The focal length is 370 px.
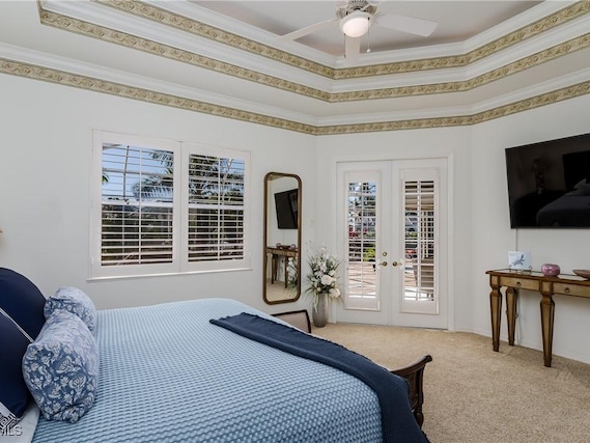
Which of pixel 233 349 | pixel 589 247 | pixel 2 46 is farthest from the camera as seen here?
pixel 589 247

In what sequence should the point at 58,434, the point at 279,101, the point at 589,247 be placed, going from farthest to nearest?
the point at 279,101
the point at 589,247
the point at 58,434

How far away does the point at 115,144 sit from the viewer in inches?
134

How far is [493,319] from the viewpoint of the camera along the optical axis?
150 inches

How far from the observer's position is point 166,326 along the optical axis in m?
2.17

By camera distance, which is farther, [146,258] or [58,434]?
[146,258]

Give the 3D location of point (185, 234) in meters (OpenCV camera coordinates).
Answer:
(-1.14, 0.14, 3.79)

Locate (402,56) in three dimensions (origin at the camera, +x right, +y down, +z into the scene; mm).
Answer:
(1108, -1699, 3852)

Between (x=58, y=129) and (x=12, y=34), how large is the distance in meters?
0.74

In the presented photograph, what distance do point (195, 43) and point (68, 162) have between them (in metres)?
1.51

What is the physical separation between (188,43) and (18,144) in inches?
63.9

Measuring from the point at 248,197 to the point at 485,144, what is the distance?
2788mm

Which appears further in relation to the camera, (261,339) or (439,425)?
(439,425)

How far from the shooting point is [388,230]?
184 inches

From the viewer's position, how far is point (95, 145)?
329 cm

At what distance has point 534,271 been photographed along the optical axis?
12.4 ft

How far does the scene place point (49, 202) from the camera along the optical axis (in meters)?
3.05

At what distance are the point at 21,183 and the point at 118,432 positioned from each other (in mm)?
2702

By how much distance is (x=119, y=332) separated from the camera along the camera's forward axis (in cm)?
202

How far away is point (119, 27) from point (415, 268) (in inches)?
155

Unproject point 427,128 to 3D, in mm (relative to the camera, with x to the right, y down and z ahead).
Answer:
(1620, -1142, 4584)

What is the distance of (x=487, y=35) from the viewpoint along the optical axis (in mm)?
3474

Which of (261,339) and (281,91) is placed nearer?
(261,339)
